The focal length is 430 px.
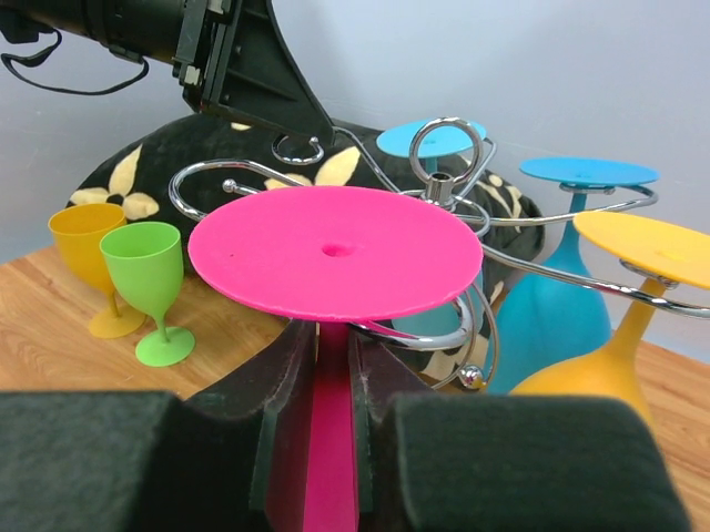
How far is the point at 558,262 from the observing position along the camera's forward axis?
0.280 m

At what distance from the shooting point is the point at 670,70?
0.510 meters

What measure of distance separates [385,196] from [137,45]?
214 millimetres

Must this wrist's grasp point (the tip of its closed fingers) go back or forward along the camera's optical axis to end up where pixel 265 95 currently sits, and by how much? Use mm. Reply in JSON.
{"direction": "forward", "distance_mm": 125}

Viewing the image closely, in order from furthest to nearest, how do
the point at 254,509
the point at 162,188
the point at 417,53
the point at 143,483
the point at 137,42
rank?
1. the point at 417,53
2. the point at 162,188
3. the point at 137,42
4. the point at 254,509
5. the point at 143,483

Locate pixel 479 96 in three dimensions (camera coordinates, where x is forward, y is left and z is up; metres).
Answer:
(0.645, -0.192, 0.250)

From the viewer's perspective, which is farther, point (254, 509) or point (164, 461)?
point (254, 509)

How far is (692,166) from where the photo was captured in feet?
1.759

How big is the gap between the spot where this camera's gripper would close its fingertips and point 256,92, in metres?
0.185

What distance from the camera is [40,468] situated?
0.030 m

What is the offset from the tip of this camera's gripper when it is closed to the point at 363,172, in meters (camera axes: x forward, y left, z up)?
(0.360, -0.020, 0.127)

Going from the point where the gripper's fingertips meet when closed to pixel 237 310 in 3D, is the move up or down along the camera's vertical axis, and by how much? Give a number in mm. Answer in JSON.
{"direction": "down", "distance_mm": 52}

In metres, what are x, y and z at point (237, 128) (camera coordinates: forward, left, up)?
(0.604, 0.160, 0.190)

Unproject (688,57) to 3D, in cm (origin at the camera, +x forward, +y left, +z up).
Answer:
(49.7, -39.1, 24.0)

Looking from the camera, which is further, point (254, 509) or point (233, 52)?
point (233, 52)

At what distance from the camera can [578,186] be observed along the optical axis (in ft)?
0.772

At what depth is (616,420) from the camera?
0.033 metres

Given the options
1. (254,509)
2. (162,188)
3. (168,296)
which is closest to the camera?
(254,509)

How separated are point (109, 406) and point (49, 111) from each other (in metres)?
0.920

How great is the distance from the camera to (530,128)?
623 millimetres

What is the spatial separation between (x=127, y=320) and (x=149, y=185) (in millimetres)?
199

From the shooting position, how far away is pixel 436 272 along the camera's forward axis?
10.4 centimetres

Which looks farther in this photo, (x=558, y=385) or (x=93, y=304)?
(x=93, y=304)

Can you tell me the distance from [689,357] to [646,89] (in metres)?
0.385

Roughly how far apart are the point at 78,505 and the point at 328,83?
828mm

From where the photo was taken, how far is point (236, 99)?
0.270m

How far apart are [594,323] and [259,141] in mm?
461
